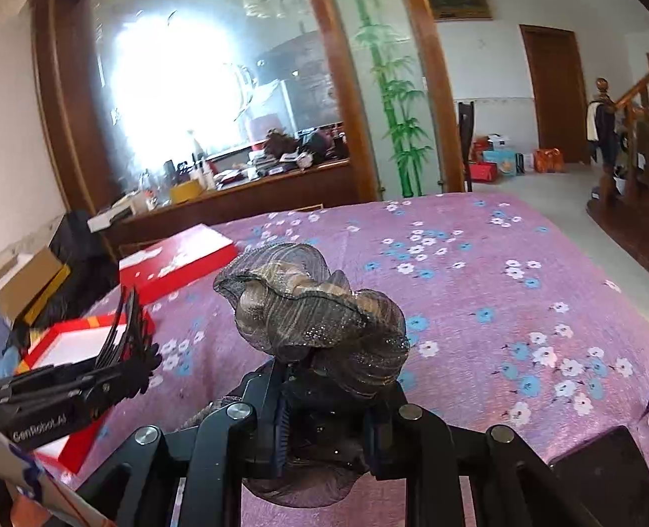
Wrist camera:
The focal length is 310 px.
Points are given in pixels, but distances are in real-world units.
[request] Please give distance of the spot at pixel (532, 203) from the spot at pixel (445, 34).
[reply] 2402 mm.
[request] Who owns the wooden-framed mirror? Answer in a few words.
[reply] Can't tell from the photo.
[request] is the spot at pixel (111, 66) behind the grey organza scrunchie at pixel (315, 313) depth-wise
(Y/N)
[reply] Y.
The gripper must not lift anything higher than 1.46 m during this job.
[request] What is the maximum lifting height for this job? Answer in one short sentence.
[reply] The maximum lifting height is 1.46 m.
[request] How distant is the grey organza scrunchie at pixel (315, 313) from the spot at pixel (446, 374)?
[reply] 196 mm.
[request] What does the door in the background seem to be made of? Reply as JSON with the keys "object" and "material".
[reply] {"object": "door", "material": "wood"}
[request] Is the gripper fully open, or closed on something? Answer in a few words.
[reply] Closed on some gathered fabric.
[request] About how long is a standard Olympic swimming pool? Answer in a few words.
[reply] 50 metres.
